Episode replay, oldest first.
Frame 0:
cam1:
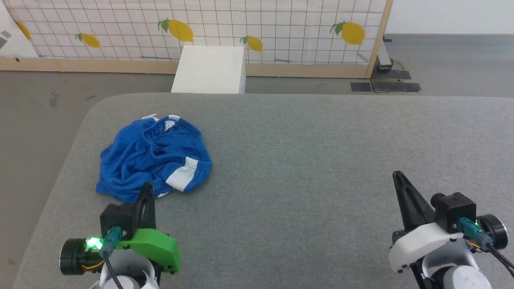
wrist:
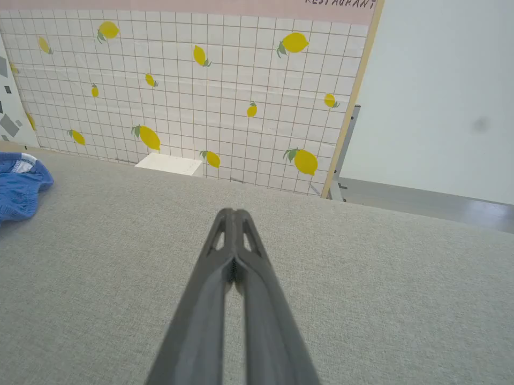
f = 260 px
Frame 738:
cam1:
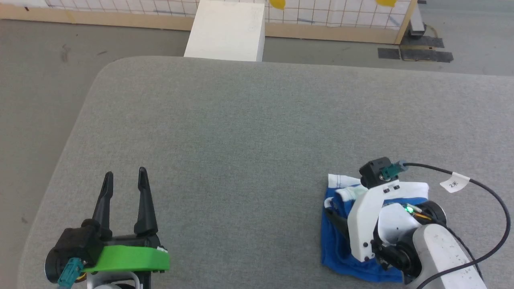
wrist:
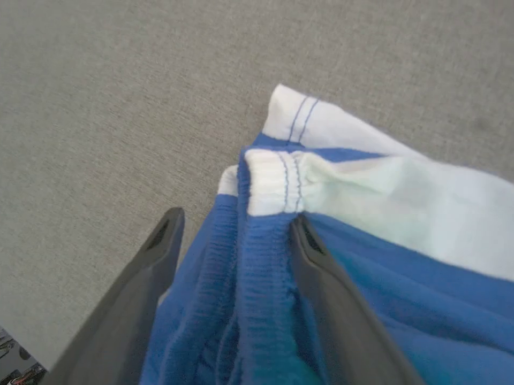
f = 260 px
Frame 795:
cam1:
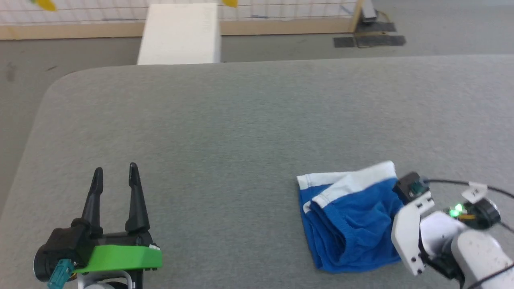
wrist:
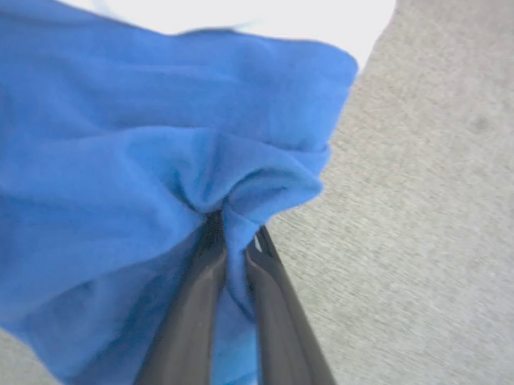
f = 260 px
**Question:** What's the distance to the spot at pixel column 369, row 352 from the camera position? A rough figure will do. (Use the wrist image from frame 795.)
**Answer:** The spot at pixel column 369, row 352 appears at a camera distance of 13 centimetres.

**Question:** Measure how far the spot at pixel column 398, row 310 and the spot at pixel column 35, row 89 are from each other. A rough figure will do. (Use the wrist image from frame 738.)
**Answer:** A string stretched from the spot at pixel column 398, row 310 to the spot at pixel column 35, row 89 would measure 25 centimetres.

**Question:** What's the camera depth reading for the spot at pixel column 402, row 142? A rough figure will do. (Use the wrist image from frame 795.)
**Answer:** The spot at pixel column 402, row 142 appears at a camera distance of 13 centimetres.

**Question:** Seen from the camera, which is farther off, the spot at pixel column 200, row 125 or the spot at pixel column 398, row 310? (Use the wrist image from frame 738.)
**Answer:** Comparing how far the spot at pixel column 200, row 125 and the spot at pixel column 398, row 310 are from the camera, the farther is the spot at pixel column 200, row 125.

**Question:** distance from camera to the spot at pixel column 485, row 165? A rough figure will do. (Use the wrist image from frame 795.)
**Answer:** Along the camera's viewing axis, the spot at pixel column 485, row 165 is 14 centimetres out.

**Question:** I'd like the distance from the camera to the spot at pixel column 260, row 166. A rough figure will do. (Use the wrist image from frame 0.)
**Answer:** The camera is separated from the spot at pixel column 260, row 166 by 96 centimetres.

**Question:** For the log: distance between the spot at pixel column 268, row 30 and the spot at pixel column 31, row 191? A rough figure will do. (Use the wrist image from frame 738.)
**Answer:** The distance from the spot at pixel column 268, row 30 to the spot at pixel column 31, row 191 is 18 centimetres.

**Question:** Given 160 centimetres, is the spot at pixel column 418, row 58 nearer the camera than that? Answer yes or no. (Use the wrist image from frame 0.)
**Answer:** yes

